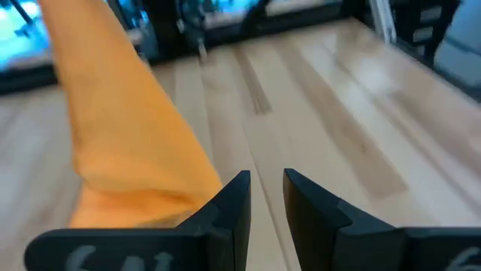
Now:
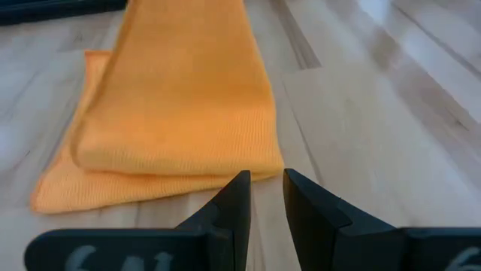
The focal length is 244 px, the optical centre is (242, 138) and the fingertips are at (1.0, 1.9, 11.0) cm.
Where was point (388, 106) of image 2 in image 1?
[319, 142]
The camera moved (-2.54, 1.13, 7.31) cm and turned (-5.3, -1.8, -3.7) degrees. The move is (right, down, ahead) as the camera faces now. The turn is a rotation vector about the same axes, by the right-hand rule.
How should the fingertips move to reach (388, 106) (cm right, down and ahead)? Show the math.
Same point in image 1: (319, 142)
Lens distortion: small
Without the rotation = (319, 142) rotated by (5.3, 1.8, 3.7) degrees = (328, 125)
Parallax in x = 328 − 388 = -60 px
Pixels from centre = 328 − 242 = 86 px
Depth = (focal length × move right − pixels from centre × move ahead) ÷ parallax = (244 × (-2.54) − 86 × 7.31) ÷ (-60) = (-619.76 − 628.66) ÷ (-60) = -1248.42 ÷ (-60) = 20.8 cm
Right of the camera ≈ 12.6 cm
Down from the camera ≈ -2.7 cm
Offset = (right, down, depth) − fingertips = (12.6, -2.7, 20.8) − (1.0, 1.9, 11.0) = (11.6, -4.6, 9.8) cm
Between the fingers? no
